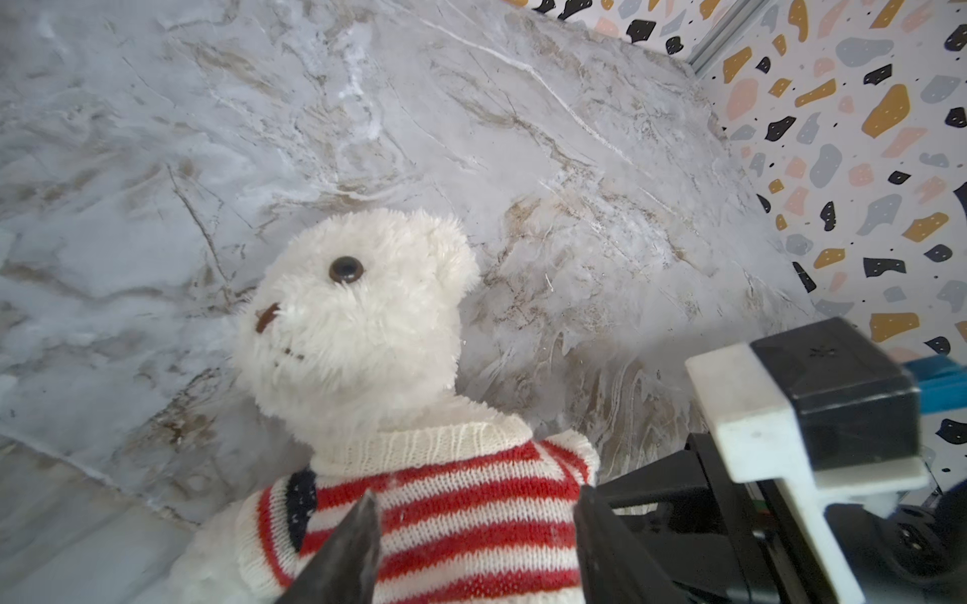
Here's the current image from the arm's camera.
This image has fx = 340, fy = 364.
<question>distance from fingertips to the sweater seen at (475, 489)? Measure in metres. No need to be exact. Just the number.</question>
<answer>0.05</answer>
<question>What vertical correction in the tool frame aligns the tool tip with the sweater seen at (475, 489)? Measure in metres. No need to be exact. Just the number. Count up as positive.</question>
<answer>-0.04</answer>
